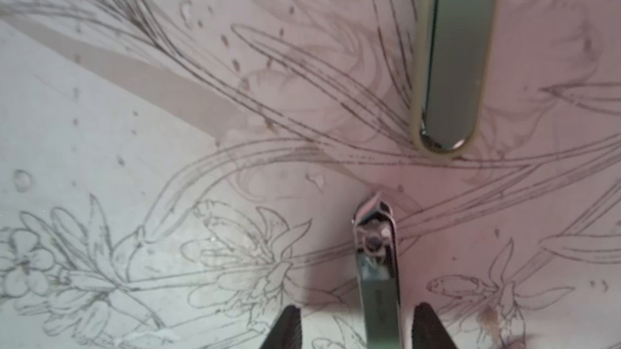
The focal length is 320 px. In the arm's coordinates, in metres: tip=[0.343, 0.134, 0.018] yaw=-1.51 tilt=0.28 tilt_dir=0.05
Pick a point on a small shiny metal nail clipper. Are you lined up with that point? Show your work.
Small shiny metal nail clipper: pixel (379, 292)
Where the gripper would land: (358, 324)
Offset right in the picture: about 0.006 m
Offset up in the picture: about 0.011 m
Picture right, in the arm's axes = (cos(yaw), sin(yaw)) = (cos(-1.51), sin(-1.51)) = (0.061, -0.998)
Picture up, in the arm's axes = (-sin(yaw), cos(yaw)) = (0.998, 0.061)
Move = offset right * picture right + offset up * picture up = 0.006 * (0.061, -0.998) + 0.011 * (0.998, 0.061) = (0.011, -0.005) m
Target = tip + move = (0.343, 0.134) + (0.011, -0.005) = (0.354, 0.129) m
Distance to move = sqrt(0.011^2 + (-0.005)^2) = 0.012 m
Lined up (within 0.02 m)? 0.012 < 0.02, so yes
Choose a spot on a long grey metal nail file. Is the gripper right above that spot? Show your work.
Long grey metal nail file: pixel (454, 13)
Where the gripper would land: (358, 324)
Offset right in the picture: about 0.022 m
Offset up in the picture: about 0.082 m
Picture right, in the arm's axes = (cos(yaw), sin(yaw)) = (cos(-1.51), sin(-1.51)) = (0.061, -0.998)
Picture up, in the arm's axes = (-sin(yaw), cos(yaw)) = (0.998, 0.061)
Move = offset right * picture right + offset up * picture up = 0.022 * (0.061, -0.998) + 0.082 * (0.998, 0.061) = (0.083, -0.017) m
Target = tip + move = (0.343, 0.134) + (0.083, -0.017) = (0.426, 0.117) m
Distance to move = sqrt(0.083^2 + (-0.017)^2) = 0.085 m
Lined up (within 0.02 m)? 0.085 >= 0.02, so no
